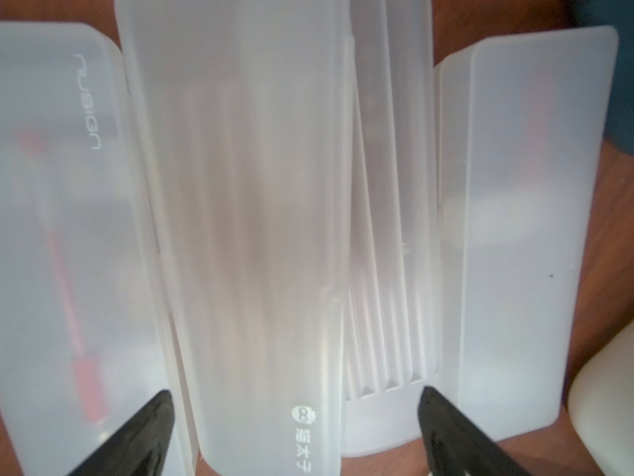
| which nearer the spot at pixel <573, 161> or the spot at pixel <607, 358> | the spot at pixel <573, 161> |
| the spot at pixel <575, 90> distance from lens | 130 mm |
| depth at the spot at pixel <79, 117> | 100 mm |
| distance camera to the spot at pixel <112, 40> | 102 mm |
| 3D distance between the spot at pixel <79, 117> and the spot at pixel <575, 90> | 212 mm |
| the spot at pixel <72, 113> depth value | 99 mm |
